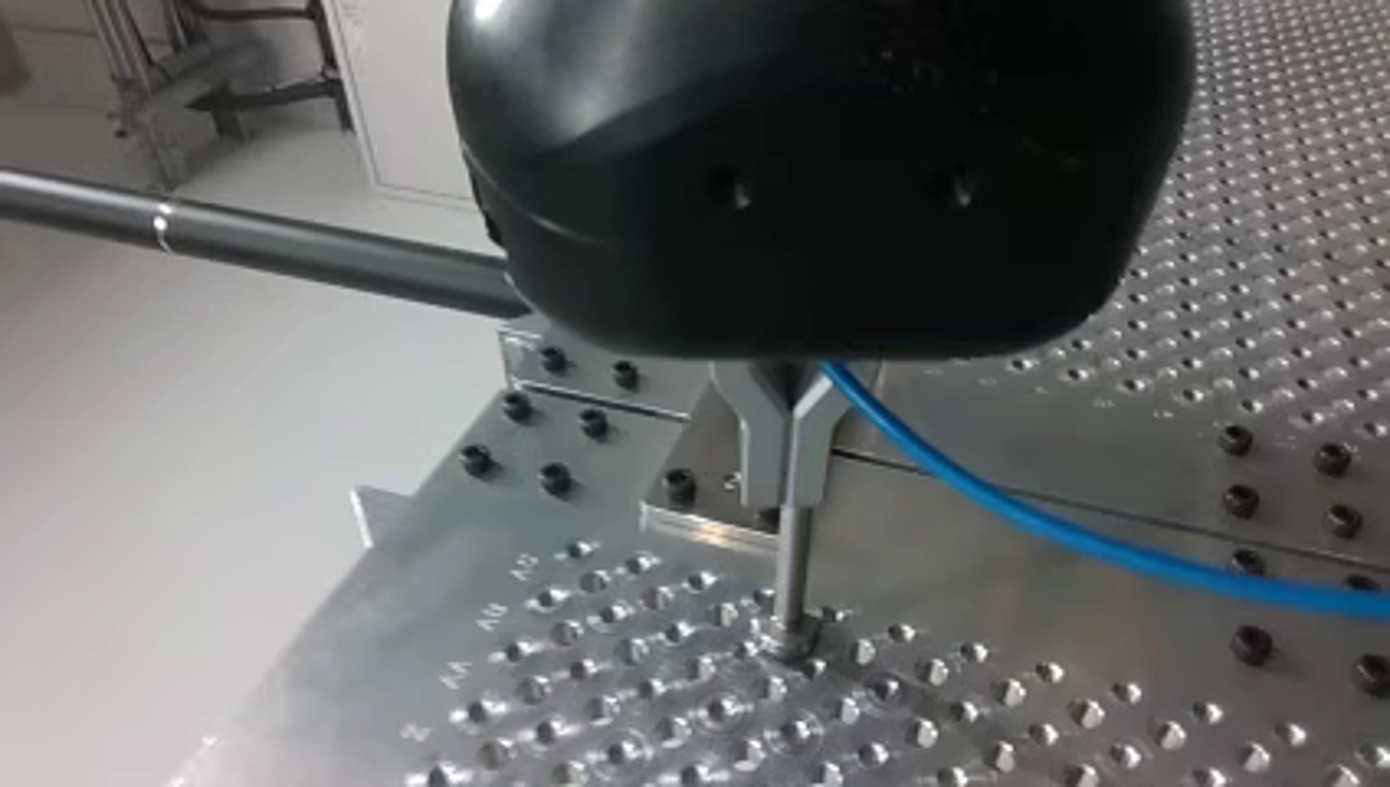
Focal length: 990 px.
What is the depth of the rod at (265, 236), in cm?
51.3
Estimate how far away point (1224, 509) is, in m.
0.318
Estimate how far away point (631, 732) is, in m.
0.259
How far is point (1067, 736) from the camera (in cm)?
25.6
